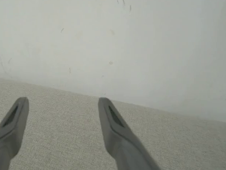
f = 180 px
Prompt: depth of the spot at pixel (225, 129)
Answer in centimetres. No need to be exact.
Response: About 43 cm.

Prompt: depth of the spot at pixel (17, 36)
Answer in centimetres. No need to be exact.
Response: About 52 cm.

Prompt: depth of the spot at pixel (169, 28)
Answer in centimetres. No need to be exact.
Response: About 48 cm.

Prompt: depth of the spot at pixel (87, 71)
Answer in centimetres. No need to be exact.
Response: About 56 cm.

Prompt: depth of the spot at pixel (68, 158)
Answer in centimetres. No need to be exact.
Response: About 26 cm.

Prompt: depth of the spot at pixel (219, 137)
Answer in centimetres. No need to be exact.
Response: About 40 cm.

